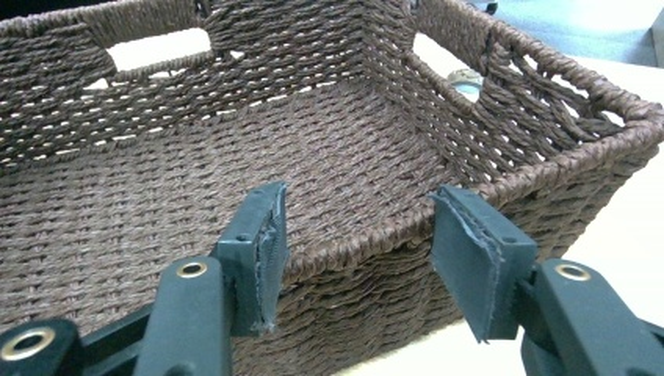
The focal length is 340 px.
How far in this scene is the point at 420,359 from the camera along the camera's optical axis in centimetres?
19.4

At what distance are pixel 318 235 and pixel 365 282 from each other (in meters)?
0.119

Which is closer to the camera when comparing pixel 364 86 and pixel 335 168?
pixel 335 168

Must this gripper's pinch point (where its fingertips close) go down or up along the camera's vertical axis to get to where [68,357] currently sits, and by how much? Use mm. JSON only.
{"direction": "down", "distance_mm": 19}

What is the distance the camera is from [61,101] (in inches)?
10.99

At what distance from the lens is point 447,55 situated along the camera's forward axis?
404mm

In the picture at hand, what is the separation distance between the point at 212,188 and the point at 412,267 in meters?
0.196

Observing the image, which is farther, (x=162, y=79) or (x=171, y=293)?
(x=162, y=79)

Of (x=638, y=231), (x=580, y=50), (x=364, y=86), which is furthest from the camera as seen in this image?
(x=580, y=50)

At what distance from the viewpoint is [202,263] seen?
0.226 ft

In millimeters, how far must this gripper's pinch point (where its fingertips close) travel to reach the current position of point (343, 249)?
18

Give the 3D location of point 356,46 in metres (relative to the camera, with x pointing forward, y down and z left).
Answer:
(0.345, -0.143, -0.025)

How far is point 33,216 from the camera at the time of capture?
0.865 feet

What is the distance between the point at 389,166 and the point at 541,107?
11.7 cm

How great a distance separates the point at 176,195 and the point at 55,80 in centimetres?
13.2

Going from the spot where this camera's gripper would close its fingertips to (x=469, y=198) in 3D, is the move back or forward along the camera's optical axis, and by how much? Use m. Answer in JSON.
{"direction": "back", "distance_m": 0.020}

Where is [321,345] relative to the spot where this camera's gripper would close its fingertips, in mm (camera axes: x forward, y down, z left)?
(48, 68, 13)

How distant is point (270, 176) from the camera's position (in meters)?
0.284

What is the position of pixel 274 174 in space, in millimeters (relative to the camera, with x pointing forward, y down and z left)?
(285, -11, 47)

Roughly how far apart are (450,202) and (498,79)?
0.552 feet

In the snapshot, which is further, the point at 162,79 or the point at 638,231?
the point at 162,79

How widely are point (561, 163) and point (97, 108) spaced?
0.339 m

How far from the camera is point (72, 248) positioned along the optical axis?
0.246 meters

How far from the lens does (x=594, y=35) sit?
1.523 m

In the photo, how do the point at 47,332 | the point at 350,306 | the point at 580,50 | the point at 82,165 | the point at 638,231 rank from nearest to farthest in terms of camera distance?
1. the point at 47,332
2. the point at 350,306
3. the point at 638,231
4. the point at 82,165
5. the point at 580,50

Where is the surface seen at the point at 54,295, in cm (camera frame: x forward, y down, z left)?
(22.3, 7.1, 18.3)

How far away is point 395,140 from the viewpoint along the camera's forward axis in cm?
30.3
